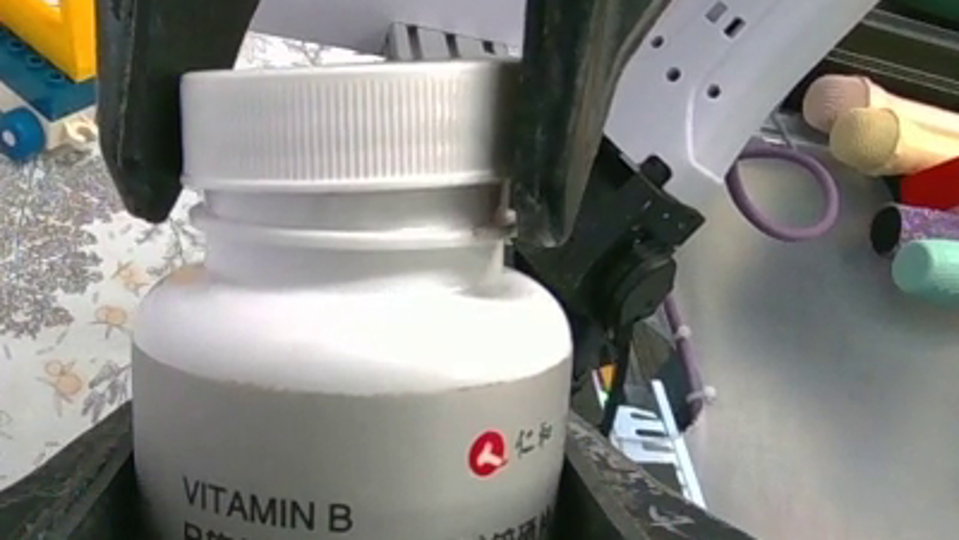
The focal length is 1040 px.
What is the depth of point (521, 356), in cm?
10.5
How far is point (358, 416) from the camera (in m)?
0.098
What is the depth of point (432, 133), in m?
0.099
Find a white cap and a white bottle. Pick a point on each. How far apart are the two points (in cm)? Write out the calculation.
White cap: pixel (394, 123), depth ≈ 9.8 cm
White bottle: pixel (351, 351), depth ≈ 9.9 cm
Offset across the image ≈ 2.2 cm
Depth offset = 9.9 - 9.8 = 0.1 cm
Distance = √(offset across the image² + depth offset²) = √(2.2² + 0.1²) = 2.2 cm
